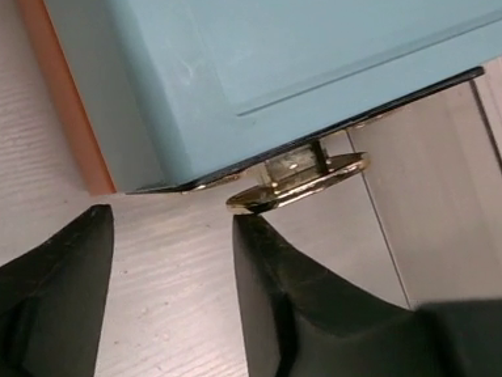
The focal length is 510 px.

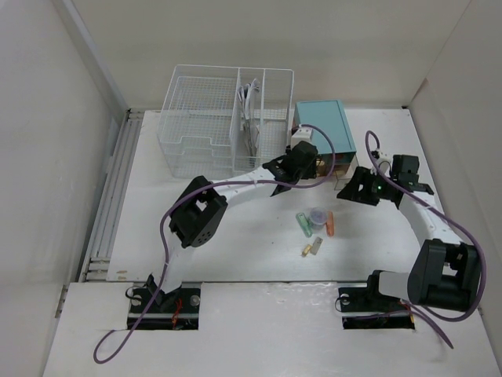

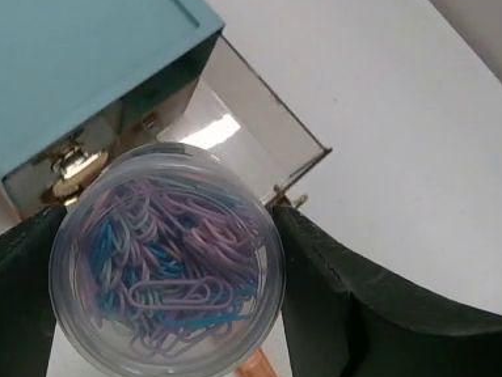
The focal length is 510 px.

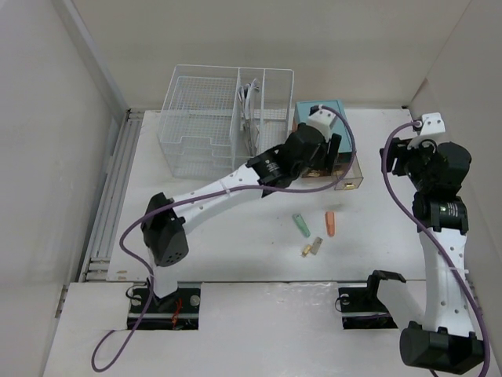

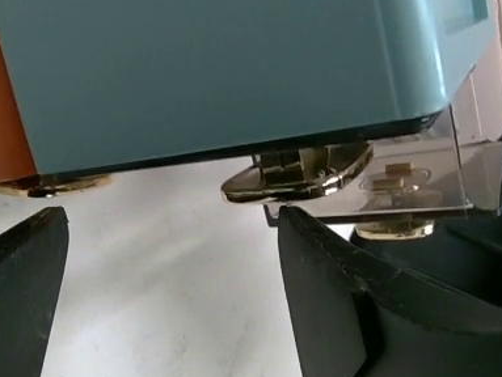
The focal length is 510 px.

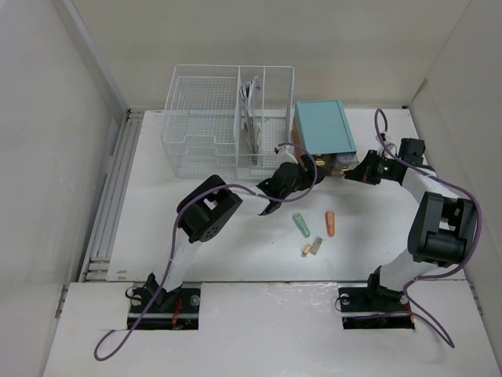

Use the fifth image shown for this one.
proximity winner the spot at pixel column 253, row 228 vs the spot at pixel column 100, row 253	The spot at pixel column 100, row 253
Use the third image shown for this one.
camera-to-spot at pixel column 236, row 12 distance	19.4 inches
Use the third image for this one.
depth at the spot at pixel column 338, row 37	20.5 inches
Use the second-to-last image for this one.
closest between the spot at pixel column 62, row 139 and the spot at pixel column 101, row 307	The spot at pixel column 62, row 139
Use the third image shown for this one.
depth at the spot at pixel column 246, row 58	19.0 inches
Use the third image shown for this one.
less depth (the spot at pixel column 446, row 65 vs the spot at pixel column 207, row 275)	The spot at pixel column 207, row 275
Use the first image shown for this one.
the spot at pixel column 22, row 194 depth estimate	8.5 inches
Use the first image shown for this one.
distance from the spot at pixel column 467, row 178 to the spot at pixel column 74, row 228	10.1 inches
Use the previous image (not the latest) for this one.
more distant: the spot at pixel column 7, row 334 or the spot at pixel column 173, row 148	The spot at pixel column 7, row 334
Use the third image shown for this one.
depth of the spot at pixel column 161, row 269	5.0 inches
